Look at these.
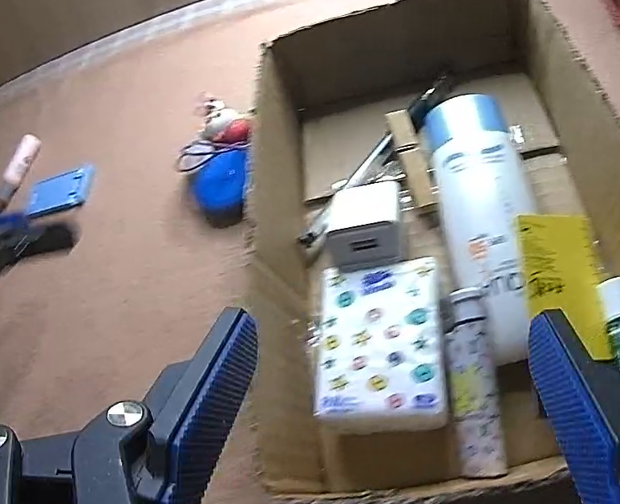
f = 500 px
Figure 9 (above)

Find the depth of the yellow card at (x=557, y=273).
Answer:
About 202 mm.
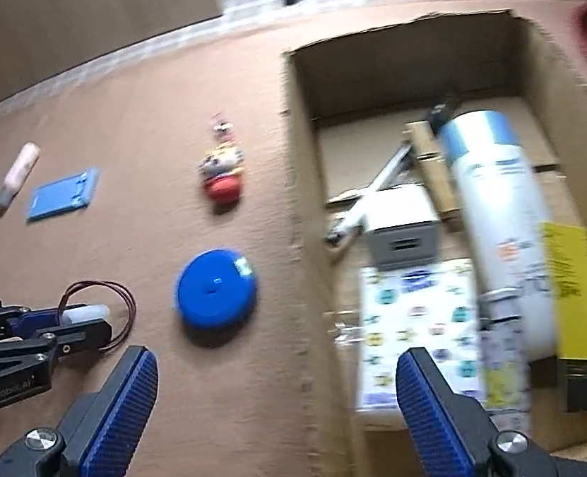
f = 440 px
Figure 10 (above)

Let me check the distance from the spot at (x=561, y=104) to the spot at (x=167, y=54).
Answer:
That's roughly 378 mm.
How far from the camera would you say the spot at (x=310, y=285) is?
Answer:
It's about 191 mm away.
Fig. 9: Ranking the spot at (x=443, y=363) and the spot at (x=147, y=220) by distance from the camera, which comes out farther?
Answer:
My answer is the spot at (x=147, y=220).
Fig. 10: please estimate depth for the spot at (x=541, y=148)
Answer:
Approximately 246 mm.
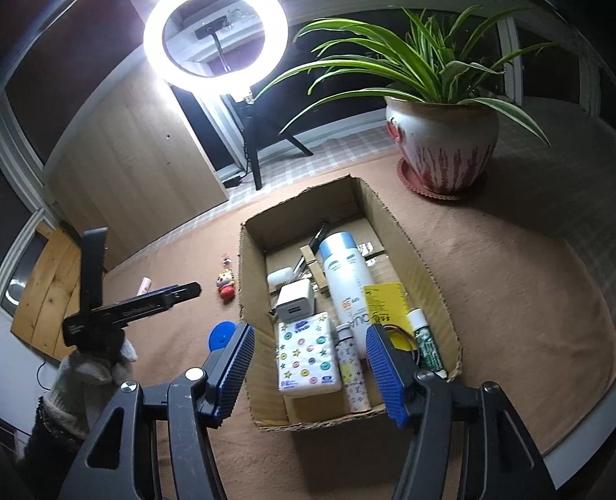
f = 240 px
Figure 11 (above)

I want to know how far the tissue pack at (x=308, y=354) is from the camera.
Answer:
It's 203 mm away.
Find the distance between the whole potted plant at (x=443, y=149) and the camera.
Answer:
I'd estimate 217 mm.
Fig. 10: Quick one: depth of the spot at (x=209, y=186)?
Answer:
Maybe 295 mm.
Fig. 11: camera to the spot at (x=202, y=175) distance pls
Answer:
About 463 mm.
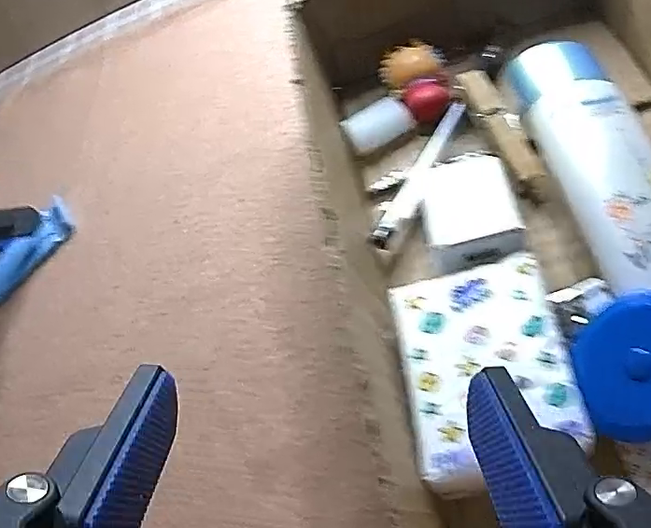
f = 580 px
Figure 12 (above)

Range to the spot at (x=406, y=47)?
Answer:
Depth: 291 mm.
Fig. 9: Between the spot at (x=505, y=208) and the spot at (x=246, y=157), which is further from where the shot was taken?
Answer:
The spot at (x=246, y=157), it's more distant.
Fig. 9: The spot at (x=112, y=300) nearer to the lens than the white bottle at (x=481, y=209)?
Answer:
nope
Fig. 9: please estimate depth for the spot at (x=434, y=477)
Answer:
I'd estimate 203 mm.
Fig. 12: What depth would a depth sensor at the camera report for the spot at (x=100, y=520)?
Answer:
The camera is 74 mm from the spot at (x=100, y=520).
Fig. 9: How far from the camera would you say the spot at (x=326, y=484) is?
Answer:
Maybe 216 mm.
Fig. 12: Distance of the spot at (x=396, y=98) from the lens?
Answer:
274 mm, roughly.
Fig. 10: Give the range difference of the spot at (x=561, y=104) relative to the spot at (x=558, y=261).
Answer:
About 39 mm further away.
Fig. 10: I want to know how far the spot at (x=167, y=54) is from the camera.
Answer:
Depth: 424 mm.
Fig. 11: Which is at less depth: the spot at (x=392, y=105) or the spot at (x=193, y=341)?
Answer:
The nearer one is the spot at (x=392, y=105).
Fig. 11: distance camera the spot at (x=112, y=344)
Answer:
The camera is 178 mm from the spot at (x=112, y=344).
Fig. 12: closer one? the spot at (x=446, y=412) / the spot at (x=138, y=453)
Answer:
The spot at (x=138, y=453) sits closer.
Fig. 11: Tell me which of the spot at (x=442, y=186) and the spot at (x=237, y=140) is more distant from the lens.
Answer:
The spot at (x=237, y=140) is the more distant one.
